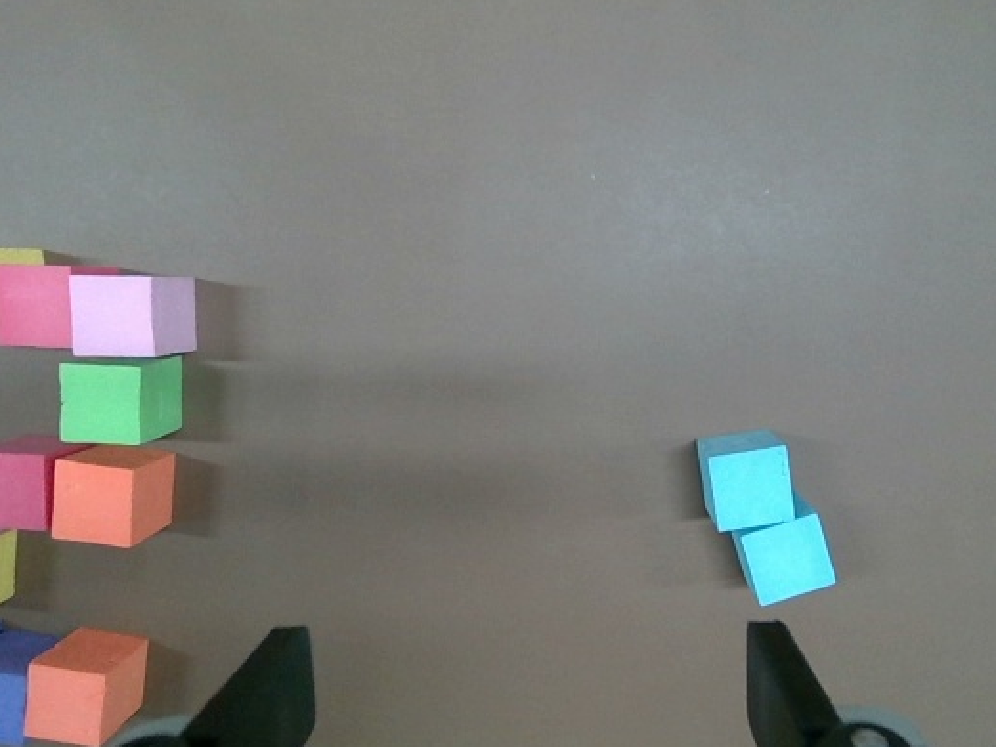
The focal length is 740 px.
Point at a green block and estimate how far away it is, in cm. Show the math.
Position in the image: (113, 400)
Edges: (120, 359), (123, 443)
Apparent size = sqrt((123 - 120)^2 + (443 - 359)^2) = 84 px
Real size: about 6.3 cm
Depth = focal length * real size / apparent size = 740 * 6.3 / 84 = 55.5 cm
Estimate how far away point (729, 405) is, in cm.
60.1
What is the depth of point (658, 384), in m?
0.599
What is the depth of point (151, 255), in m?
0.587
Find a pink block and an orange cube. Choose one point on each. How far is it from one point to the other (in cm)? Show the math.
Pink block: pixel (8, 476), depth: about 54.7 cm
Orange cube: pixel (88, 681), depth: about 56.6 cm
Offset across the image: about 16.8 cm
Depth offset = 56.6 - 54.7 = 1.9 cm
Straight-line distance = sqrt(offset across the image^2 + depth offset^2) = sqrt(16.8^2 + 1.9^2) = 16.9 cm
